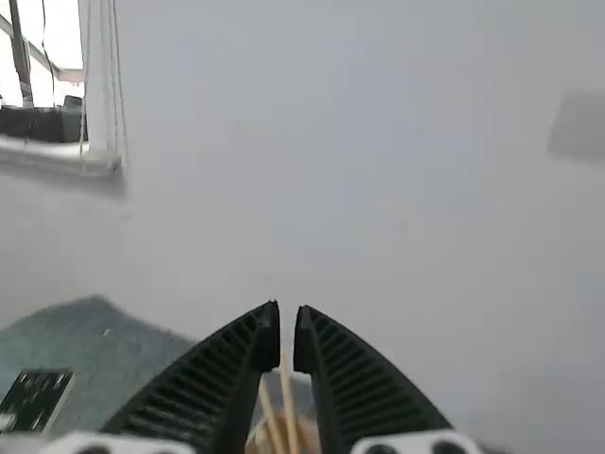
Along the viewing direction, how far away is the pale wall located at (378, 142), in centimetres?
42.2 centimetres
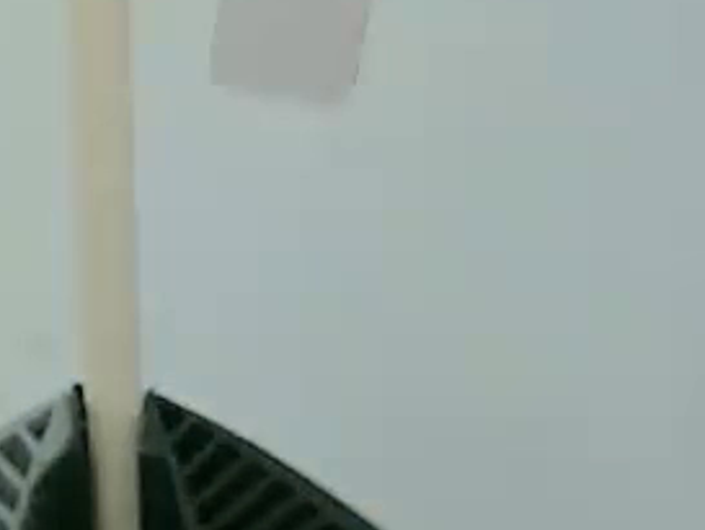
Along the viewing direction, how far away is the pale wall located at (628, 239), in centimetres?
46.7 centimetres
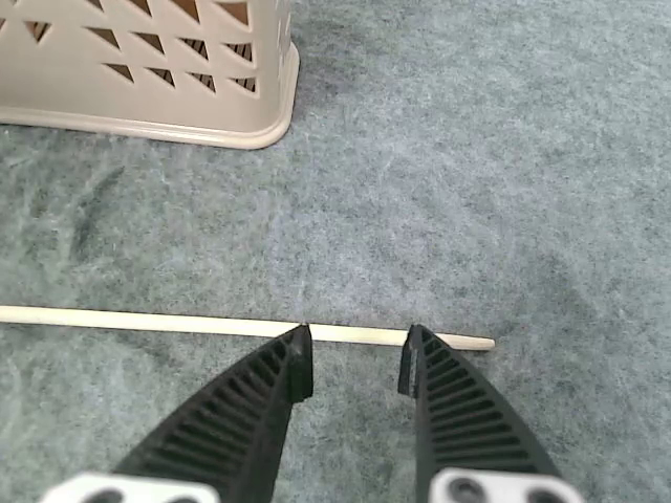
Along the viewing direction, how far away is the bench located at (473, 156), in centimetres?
21.4 centimetres
